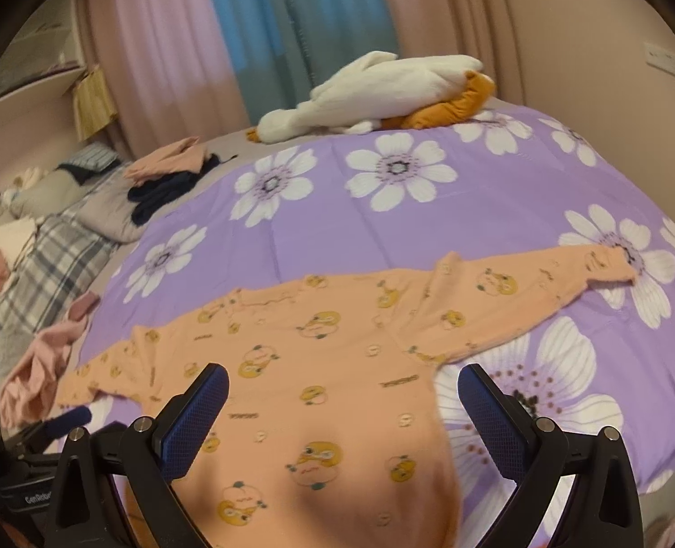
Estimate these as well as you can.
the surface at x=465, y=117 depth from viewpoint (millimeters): 552
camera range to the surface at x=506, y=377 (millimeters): 205
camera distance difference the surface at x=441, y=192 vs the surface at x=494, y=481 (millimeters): 323
